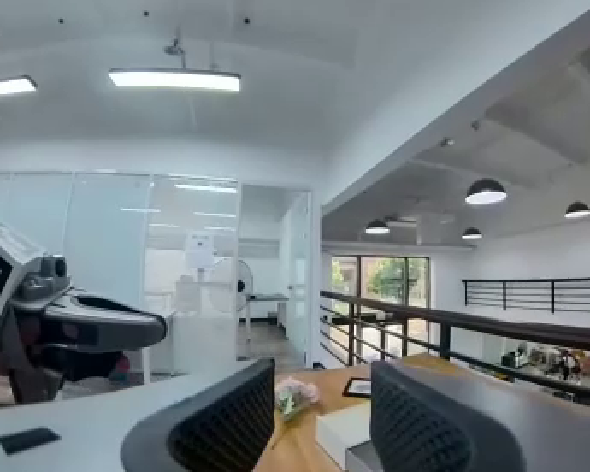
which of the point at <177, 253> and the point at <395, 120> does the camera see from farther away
the point at <177, 253>
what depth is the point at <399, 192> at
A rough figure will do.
~5.8 m
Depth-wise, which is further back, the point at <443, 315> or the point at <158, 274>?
the point at <158, 274>
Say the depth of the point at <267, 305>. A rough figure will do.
~5.7 m
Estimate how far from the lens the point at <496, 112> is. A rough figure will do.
~2.9 m
